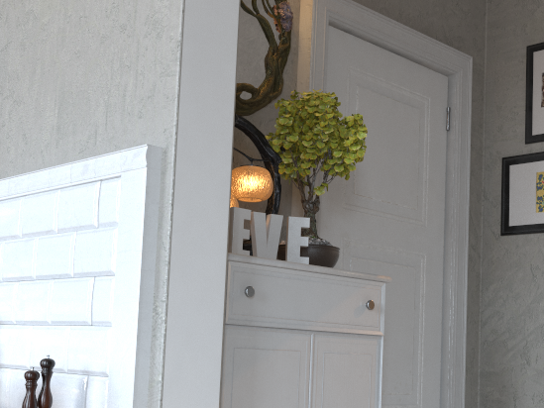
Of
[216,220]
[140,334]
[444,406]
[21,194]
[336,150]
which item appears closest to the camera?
[140,334]

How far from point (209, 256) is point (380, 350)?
28.6 inches

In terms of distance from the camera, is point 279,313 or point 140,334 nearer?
point 140,334

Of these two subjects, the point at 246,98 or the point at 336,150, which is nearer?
the point at 336,150

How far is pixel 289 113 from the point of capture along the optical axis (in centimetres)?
262

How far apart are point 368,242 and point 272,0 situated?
902 mm

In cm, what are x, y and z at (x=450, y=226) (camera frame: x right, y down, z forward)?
(71, 9, 350)

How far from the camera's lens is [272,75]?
2.90m

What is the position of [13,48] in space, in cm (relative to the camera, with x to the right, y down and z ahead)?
(-79, -47, 271)

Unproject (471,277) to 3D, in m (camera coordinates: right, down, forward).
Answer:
(0.83, 0.31, 3.63)

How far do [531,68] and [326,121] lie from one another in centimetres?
146

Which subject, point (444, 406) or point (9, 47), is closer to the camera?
point (9, 47)

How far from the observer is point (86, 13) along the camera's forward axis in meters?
2.42

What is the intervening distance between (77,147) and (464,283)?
1784 mm

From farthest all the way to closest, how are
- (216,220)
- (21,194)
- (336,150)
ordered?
(336,150), (21,194), (216,220)

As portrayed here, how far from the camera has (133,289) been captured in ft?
6.57

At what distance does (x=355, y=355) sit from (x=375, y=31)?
131 centimetres

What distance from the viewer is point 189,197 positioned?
205 centimetres

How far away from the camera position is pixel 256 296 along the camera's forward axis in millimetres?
2219

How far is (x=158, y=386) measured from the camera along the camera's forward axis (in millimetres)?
1949

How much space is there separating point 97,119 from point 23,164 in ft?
1.29

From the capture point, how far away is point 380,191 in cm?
324

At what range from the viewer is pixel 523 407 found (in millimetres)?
3439
